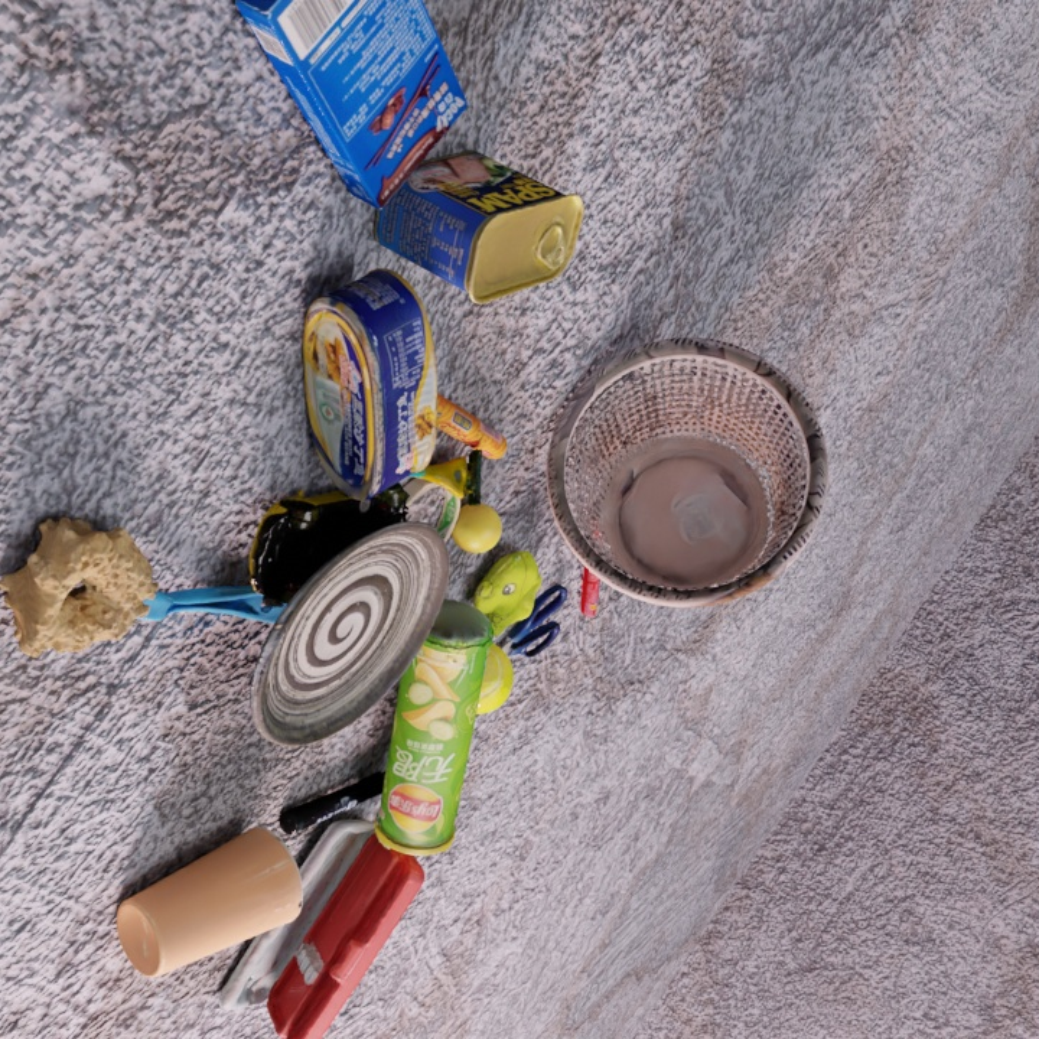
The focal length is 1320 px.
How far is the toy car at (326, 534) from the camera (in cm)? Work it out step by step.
Edges: (253, 587), (402, 485)
Physical span across the line of sight ≈ 12.1 cm
Span in the image = √((402 − 253)² + (587 − 485)²) = 181 px
Depth = focal length × physical span / span in the image = 1320 × 12.1 / 181 = 88.2 cm
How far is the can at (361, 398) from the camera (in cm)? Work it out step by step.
Edges: (367, 273), (377, 494)
Physical span across the line of sight ≈ 13.6 cm
Span in the image = √((377 − 367)² + (494 − 273)²) = 221 px
Depth = focal length × physical span / span in the image = 1320 × 13.6 / 221 = 81.2 cm
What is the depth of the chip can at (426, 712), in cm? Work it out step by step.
Edges: (460, 601), (409, 855)
Physical span across the line of sight ≈ 21.6 cm
Span in the image = √((460 − 409)² + (855 − 601)²) = 259 px
Depth = focal length × physical span / span in the image = 1320 × 21.6 / 259 = 110.1 cm
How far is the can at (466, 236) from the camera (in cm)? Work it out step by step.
Edges: (394, 194), (566, 268)
Physical span across the line of sight ≈ 11.4 cm
Span in the image = √((566 − 394)² + (268 − 194)²) = 187 px
Depth = focal length × physical span / span in the image = 1320 × 11.4 / 187 = 80.5 cm
